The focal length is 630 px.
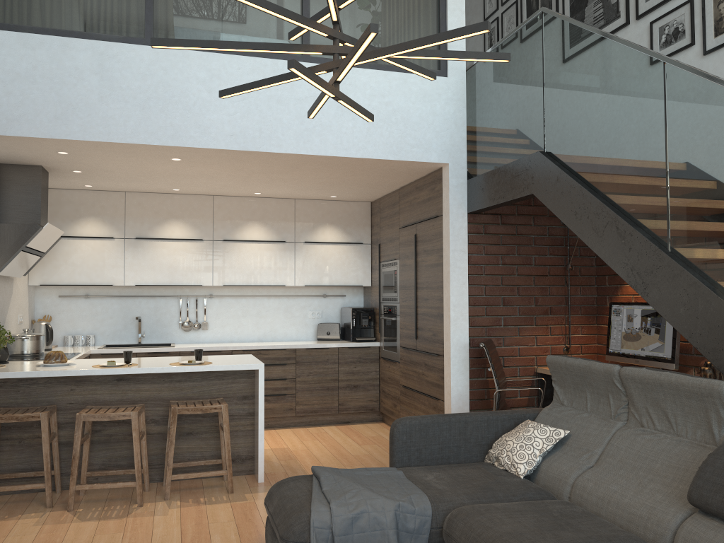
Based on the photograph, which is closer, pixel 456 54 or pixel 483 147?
pixel 456 54

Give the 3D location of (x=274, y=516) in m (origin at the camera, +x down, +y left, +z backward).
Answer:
(1.12, 0.40, -2.87)

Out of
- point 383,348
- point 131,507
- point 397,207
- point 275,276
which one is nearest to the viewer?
point 131,507

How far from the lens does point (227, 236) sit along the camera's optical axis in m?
6.56

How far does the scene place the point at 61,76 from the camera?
13.9 ft

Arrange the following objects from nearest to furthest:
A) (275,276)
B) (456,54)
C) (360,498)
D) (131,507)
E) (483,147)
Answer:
(456,54)
(360,498)
(131,507)
(483,147)
(275,276)

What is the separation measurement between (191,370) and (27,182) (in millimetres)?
2132

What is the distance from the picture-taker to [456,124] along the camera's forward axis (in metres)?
5.07

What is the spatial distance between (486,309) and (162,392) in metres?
2.57

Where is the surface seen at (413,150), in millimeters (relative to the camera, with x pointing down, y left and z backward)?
(-957, -404, -4947)

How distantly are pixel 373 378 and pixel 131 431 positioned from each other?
2.82 meters

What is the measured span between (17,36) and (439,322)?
3683 millimetres

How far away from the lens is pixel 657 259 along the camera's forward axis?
10.0ft

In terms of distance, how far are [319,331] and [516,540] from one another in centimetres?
474

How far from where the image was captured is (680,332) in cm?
291

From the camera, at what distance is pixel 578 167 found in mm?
3733

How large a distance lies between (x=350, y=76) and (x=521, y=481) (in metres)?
3.18

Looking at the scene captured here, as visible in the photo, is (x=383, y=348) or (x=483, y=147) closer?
(x=483, y=147)

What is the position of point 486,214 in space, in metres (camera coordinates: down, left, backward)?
(-0.46, -1.02, -5.11)

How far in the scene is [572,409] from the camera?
11.5 feet

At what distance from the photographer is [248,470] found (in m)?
4.70

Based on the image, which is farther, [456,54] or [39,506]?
[39,506]

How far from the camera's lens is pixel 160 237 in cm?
637
